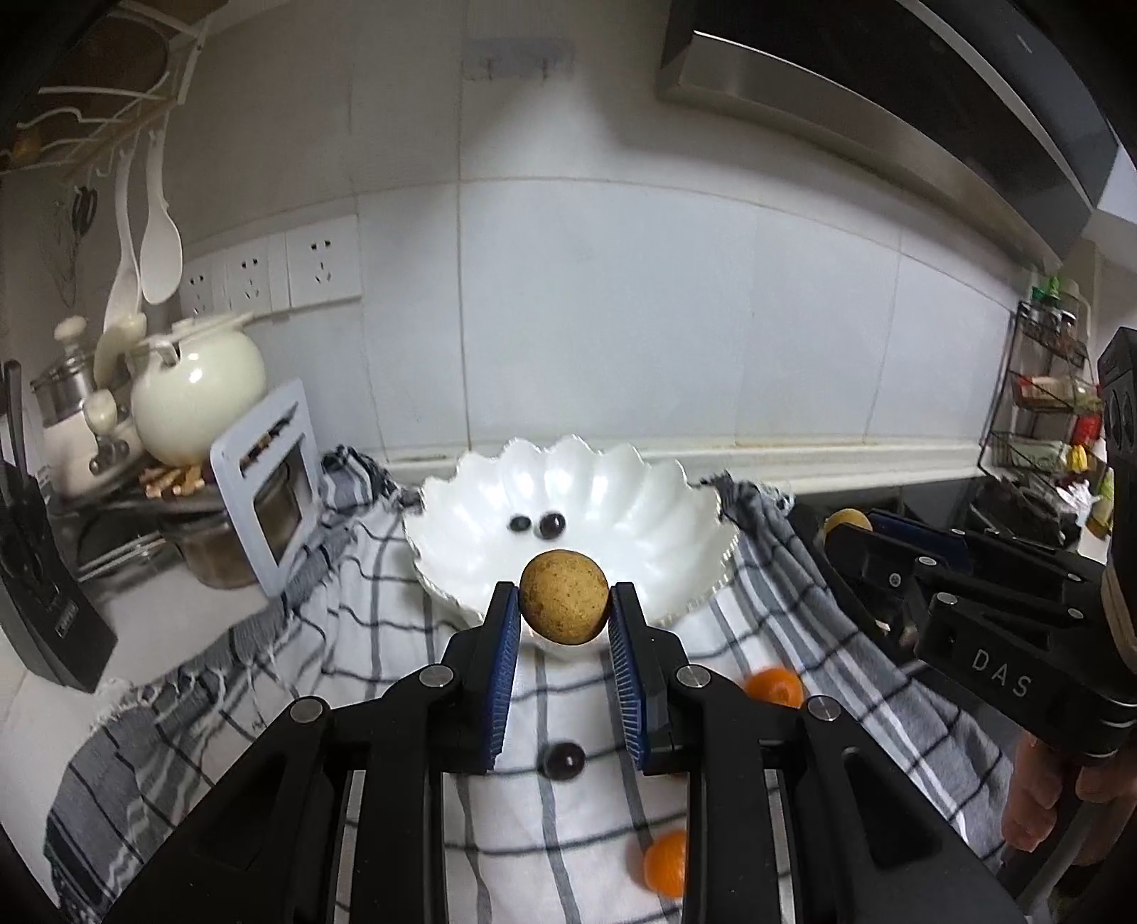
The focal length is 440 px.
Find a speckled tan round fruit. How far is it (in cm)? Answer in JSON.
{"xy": [563, 599], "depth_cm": 11.2}
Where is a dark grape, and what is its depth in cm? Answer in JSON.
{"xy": [562, 759], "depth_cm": 22.6}
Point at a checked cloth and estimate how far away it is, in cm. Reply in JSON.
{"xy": [299, 668], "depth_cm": 28.0}
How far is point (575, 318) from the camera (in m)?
0.45
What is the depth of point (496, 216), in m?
0.38
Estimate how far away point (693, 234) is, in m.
0.41
